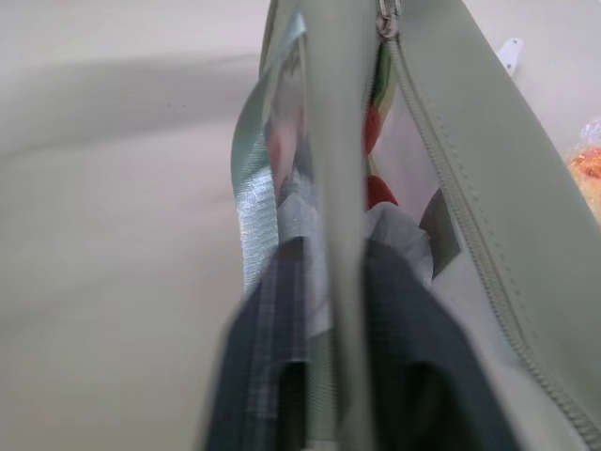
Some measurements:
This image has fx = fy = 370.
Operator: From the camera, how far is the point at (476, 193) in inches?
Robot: 3.5 in
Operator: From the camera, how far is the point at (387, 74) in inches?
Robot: 4.1 in
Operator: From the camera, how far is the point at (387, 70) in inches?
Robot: 4.1 in
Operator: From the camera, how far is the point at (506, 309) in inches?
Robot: 3.0 in
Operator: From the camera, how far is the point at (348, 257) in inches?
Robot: 3.0 in
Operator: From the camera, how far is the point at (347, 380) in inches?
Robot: 2.7 in
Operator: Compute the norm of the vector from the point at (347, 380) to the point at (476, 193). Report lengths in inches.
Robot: 2.1 in
